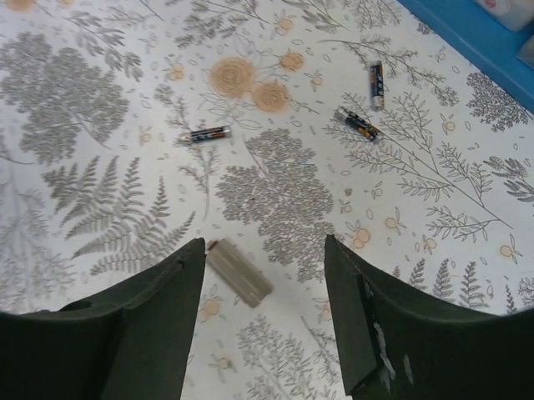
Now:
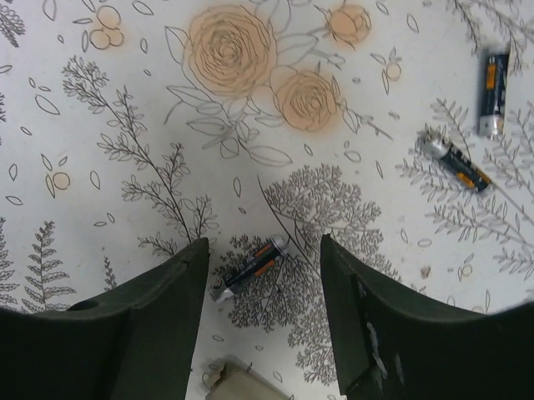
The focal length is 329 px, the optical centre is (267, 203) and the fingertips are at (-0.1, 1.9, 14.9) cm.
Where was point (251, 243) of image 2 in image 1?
[237, 170]
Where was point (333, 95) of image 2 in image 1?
[284, 93]
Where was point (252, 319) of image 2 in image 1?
[236, 216]
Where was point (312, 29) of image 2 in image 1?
[272, 64]
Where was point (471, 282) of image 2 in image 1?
[382, 200]
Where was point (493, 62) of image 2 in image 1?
[372, 70]
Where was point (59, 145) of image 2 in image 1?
[148, 121]
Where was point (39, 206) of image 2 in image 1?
[135, 149]
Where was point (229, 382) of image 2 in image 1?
[220, 248]
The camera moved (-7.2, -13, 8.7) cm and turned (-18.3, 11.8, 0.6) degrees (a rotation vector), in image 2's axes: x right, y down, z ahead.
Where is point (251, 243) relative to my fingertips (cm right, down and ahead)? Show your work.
Match in image 1: (237, 170)
Lens distortion: small
With the camera's turn undone = (237, 170) rotated by (18.3, -11.8, -0.6) degrees = (159, 53)
Parallax in y = 53 − 243 = -190 px
Pixels from centre = 53 − 203 = -150 px
Depth = (focal length × move down − pixels from centre × move ahead) ÷ parallax = (329 × (-13) − (-150) × 8.7) ÷ (-190) = (-4277 − (-1305)) ÷ (-190) = -2972 ÷ (-190) = 15.6 cm
Right of the camera = (x − centre x) × depth ÷ focal length = (251 − 267) × 15.6 ÷ 329 = -0.8 cm
Down from the camera = (y − centre y) × depth ÷ focal length = (243 − 203) × 15.6 ÷ 329 = 1.9 cm
Offset = (right, down, depth) − fingertips = (-0.8, 1.9, 15.6) − (-0.1, 1.9, 14.9) = (-0.7, 0.0, 0.7) cm
Is that point where the fingertips would close? yes
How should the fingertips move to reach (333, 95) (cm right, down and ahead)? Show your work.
Match in image 1: (284, 93)
Lens distortion: small
With the camera's turn undone = (284, 93) rotated by (18.3, -11.8, -0.6) degrees = (210, -46)
Parallax in y = -46 − 95 = -141 px
Pixels from centre = -46 − 203 = -249 px
Depth = (focal length × move down − pixels from centre × move ahead) ÷ parallax = (329 × (-13) − (-249) × 8.7) ÷ (-141) = (-4277 − (-2166.3)) ÷ (-141) = -2110.7 ÷ (-141) = 15.0 cm
Right of the camera = (x − centre x) × depth ÷ focal length = (333 − 267) × 15.0 ÷ 329 = 3.0 cm
Down from the camera = (y − centre y) × depth ÷ focal length = (95 − 203) × 15.0 ÷ 329 = -4.9 cm
Offset = (right, down, depth) − fingertips = (3.0, -4.9, 15.0) − (-0.1, 1.9, 14.9) = (3.1, -6.8, 0.1) cm
Is that point where the fingertips would close? no
